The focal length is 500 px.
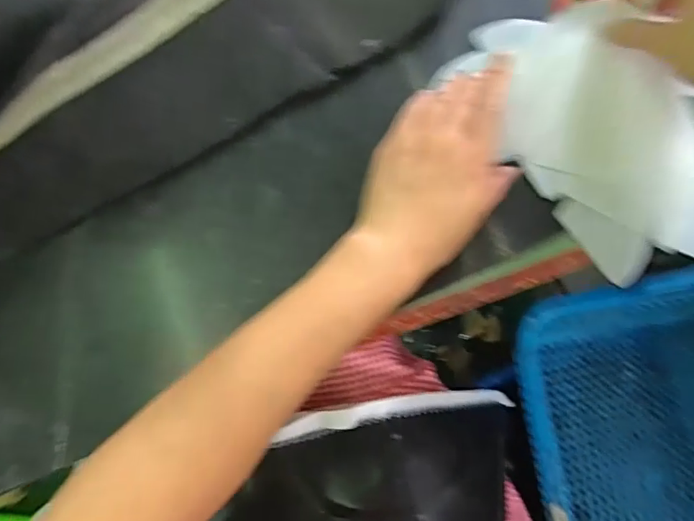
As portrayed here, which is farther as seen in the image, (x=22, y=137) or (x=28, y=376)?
(x=28, y=376)

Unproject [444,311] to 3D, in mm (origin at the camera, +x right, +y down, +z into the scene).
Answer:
(80, 43, 407)

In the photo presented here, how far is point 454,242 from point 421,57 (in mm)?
158

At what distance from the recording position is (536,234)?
373 mm

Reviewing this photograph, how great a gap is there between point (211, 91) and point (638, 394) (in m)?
0.611

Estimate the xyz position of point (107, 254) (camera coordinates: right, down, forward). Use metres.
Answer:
(-0.168, -0.004, 0.355)

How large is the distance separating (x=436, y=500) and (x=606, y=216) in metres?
0.257

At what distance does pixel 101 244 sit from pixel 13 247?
53 millimetres

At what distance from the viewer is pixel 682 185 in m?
0.373

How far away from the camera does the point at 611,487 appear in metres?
0.596

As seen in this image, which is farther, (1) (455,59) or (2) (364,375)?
(2) (364,375)

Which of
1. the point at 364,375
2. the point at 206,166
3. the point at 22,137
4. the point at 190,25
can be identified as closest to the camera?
the point at 22,137

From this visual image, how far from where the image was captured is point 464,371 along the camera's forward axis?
42.93 inches

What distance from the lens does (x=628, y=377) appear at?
2.048ft

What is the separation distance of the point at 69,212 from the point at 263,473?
0.802 feet

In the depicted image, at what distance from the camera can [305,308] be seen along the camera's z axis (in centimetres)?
27.6

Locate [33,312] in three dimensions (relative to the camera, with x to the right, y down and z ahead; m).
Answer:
(-0.217, 0.037, 0.349)

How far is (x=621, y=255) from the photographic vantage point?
350mm

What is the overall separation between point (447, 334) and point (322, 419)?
2.524 ft

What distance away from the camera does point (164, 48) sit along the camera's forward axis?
0.324 meters

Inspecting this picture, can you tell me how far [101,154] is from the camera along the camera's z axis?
0.330 metres

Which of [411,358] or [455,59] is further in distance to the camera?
[411,358]

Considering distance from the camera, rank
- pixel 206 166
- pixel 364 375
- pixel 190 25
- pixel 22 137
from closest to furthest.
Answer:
pixel 22 137 < pixel 190 25 < pixel 206 166 < pixel 364 375
